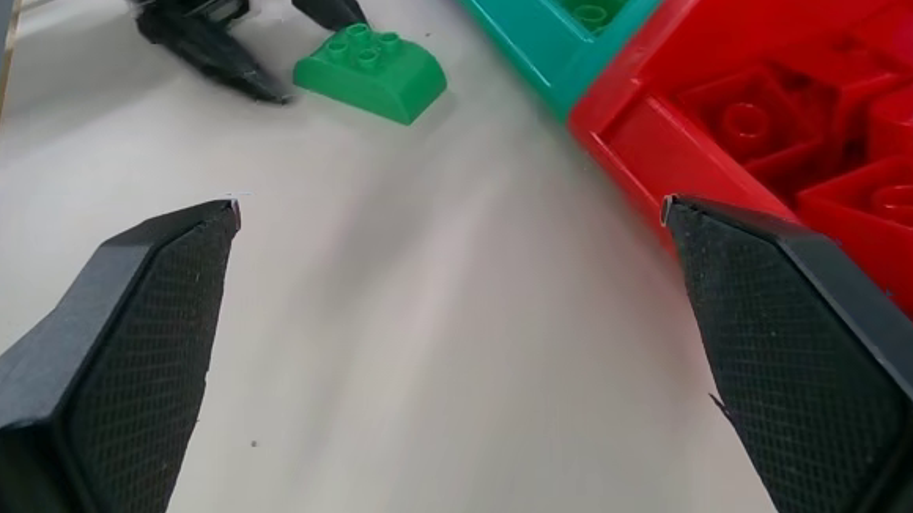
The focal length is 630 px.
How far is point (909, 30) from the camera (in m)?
0.200
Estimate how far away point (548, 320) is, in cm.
18.6
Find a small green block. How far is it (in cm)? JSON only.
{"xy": [381, 74], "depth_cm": 25.4}
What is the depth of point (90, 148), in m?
0.256
